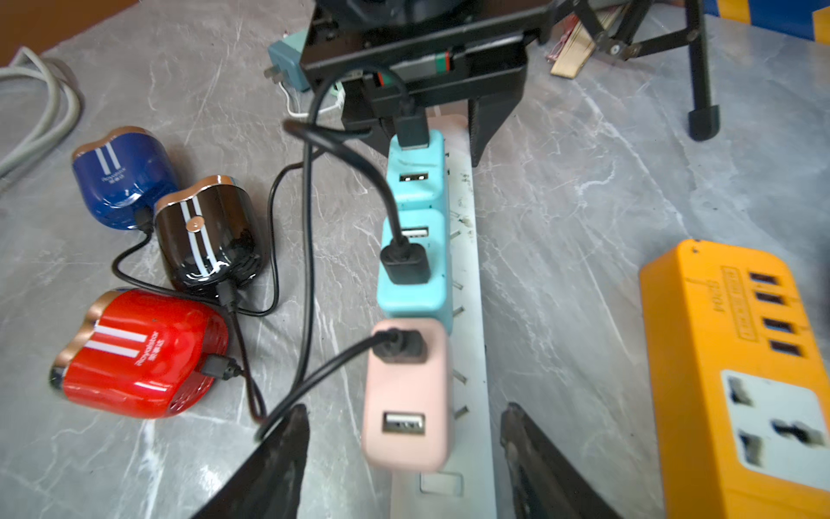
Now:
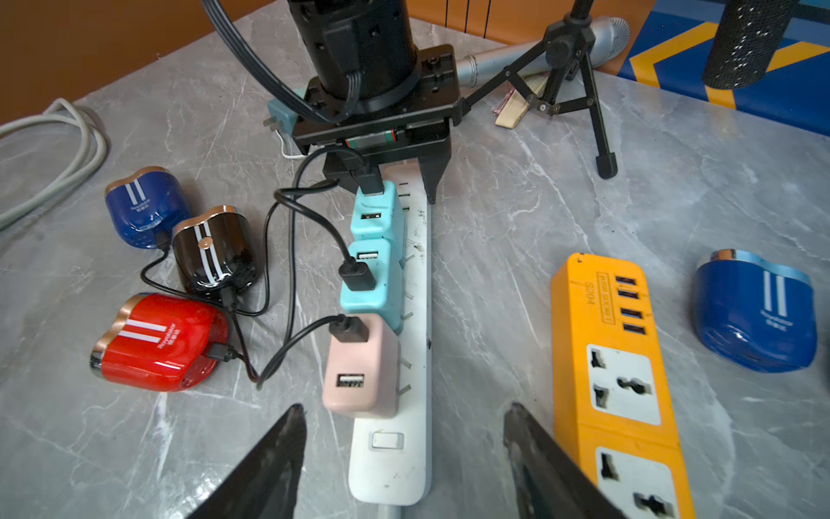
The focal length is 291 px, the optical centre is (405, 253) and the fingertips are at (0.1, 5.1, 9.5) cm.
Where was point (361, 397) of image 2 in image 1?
[422, 451]
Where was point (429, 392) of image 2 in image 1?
[491, 417]
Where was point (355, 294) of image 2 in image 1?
[402, 290]
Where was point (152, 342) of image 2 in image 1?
[129, 356]
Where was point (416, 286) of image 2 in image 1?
[466, 272]
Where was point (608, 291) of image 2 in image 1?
[742, 293]
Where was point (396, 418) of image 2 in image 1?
[452, 456]
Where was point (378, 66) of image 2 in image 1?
out of view
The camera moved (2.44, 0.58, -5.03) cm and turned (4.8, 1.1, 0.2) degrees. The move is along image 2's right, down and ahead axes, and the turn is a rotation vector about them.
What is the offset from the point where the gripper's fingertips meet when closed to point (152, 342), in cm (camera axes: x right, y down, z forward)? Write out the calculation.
In image 1: (129, 356)
Lens distortion: small
Without the rotation = (129, 356) rotated by (-4.8, -1.1, -0.2) degrees = (109, 388)
Shift in y = 388 - 342 = 46 px
Pixels from centre = 388 - 253 = 135 px
Depth = (focal length · move down - pixels from centre · move ahead) / shift = (291 · 0.58 - 135 · (-5.03)) / 46 = (168.78 - (-679.05)) / 46 = 847.83 / 46 = 18.4 cm
Right of the camera ≈ -16.0 cm
Down from the camera ≈ 5.2 cm
Offset = (right, down, depth) - fingertips = (-16.0, 5.2, 18.4) - (0.1, 5.1, 9.5) = (-16.1, 0.1, 8.9) cm
Would closing now pinch that exact spot? no
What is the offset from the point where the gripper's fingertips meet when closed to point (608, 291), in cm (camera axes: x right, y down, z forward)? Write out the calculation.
In image 1: (742, 293)
Lens distortion: small
Without the rotation = (742, 293) rotated by (-4.8, -1.1, -0.2) degrees = (734, 316)
Shift in x = 734 - 608 = 126 px
Pixels from centre = 734 - 405 = 329 px
Depth = (focal length · move right - pixels from centre · move ahead) / shift = (291 · 2.44 - 329 · (-5.03)) / 126 = (710.04 - (-1654.87)) / 126 = 2364.91 / 126 = 18.8 cm
Right of the camera ≈ 13.2 cm
Down from the camera ≈ 2.2 cm
Offset = (right, down, depth) - fingertips = (13.2, 2.2, 18.8) - (0.1, 5.1, 9.5) = (13.1, -2.9, 9.3) cm
Would closing now pinch that exact spot? no
